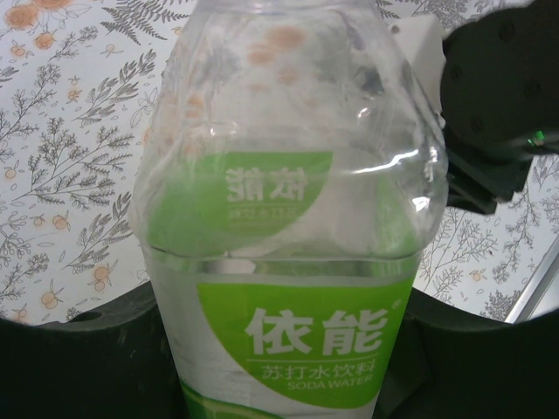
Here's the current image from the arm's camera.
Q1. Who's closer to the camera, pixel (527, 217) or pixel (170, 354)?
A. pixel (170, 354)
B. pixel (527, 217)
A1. A. pixel (170, 354)

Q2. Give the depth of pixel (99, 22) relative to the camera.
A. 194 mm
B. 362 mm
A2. B. 362 mm

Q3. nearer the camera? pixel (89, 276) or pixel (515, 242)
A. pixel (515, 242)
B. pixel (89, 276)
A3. B. pixel (89, 276)

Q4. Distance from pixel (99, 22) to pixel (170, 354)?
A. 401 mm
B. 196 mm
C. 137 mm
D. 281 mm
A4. A. 401 mm

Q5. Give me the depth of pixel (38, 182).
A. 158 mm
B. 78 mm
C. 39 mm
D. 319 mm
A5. D. 319 mm

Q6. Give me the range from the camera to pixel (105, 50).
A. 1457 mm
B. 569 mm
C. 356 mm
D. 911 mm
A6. C. 356 mm

